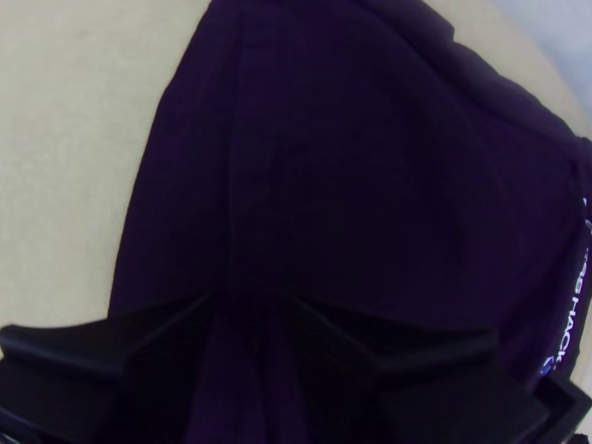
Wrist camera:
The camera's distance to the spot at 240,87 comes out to 12.5 centimeters.
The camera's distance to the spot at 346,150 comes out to 14.0 centimeters.
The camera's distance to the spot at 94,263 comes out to 10.7 centimeters.
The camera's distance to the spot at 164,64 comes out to 11.6 centimeters.
